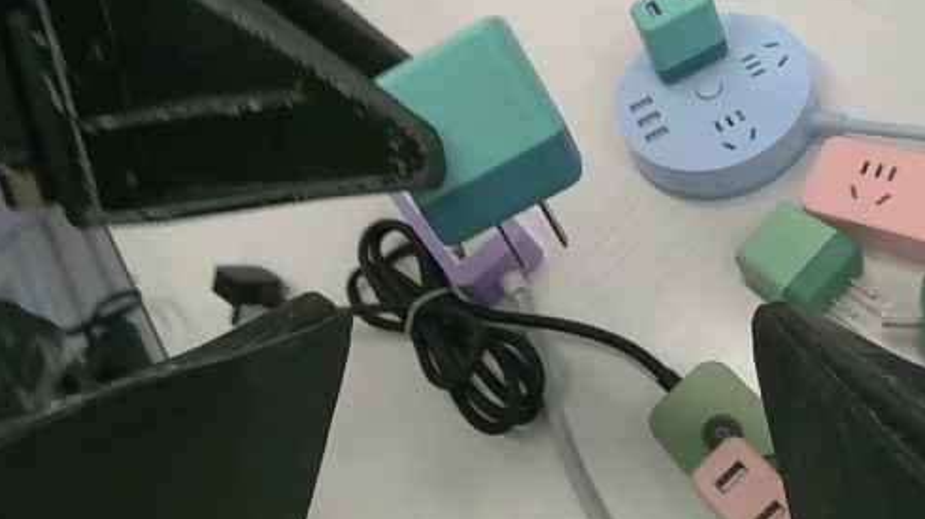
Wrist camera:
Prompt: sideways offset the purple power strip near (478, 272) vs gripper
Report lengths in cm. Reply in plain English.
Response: The lateral shift required before the jaws line up with the purple power strip near (478, 272) is 4.2 centimetres to the left.

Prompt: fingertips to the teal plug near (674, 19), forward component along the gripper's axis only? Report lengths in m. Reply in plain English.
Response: For the fingertips to be even with the teal plug near (674, 19), the arm must advance 0.241 metres.

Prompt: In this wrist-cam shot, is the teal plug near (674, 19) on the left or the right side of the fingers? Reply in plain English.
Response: Relative to my fingers, the teal plug near (674, 19) is on my right.

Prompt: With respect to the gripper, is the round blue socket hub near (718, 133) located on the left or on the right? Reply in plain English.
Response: The lateral correction needed for the round blue socket hub near (718, 133) is to the right.

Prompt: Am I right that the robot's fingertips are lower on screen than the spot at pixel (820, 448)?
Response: No.

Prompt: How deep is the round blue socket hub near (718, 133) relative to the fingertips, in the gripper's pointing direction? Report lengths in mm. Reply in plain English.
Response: To be level with the round blue socket hub near (718, 133), the gripper must still advance 204 millimetres.

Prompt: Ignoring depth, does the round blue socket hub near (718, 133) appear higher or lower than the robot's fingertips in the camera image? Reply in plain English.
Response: In the camera image, the round blue socket hub near (718, 133) appears higher than the robot's fingertips.

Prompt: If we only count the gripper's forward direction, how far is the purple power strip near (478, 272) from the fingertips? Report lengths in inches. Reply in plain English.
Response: The purple power strip near (478, 272) lies ahead of the gripper tips, along the gripper axis, by 6.1 inches.

